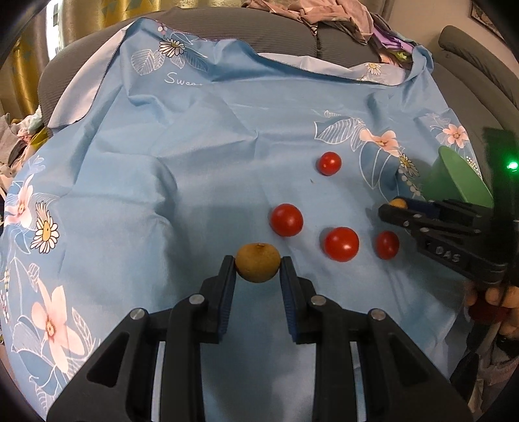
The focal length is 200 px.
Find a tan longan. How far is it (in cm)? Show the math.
Pixel: (257, 262)
Edge pixels: (235, 263), (280, 263)
Size in the image = 280 − 235 = 45 px
Real size ≈ 2.6 cm
Depth = focal length × real size / size in the image = 200 × 2.6 / 45 = 11.6 cm
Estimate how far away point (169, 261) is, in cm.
12.2
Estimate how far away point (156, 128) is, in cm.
23.0
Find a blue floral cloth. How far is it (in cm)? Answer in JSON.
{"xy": [194, 169], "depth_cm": 19.2}
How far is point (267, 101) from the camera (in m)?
0.310
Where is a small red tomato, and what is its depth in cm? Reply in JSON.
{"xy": [386, 244], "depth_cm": 16.5}
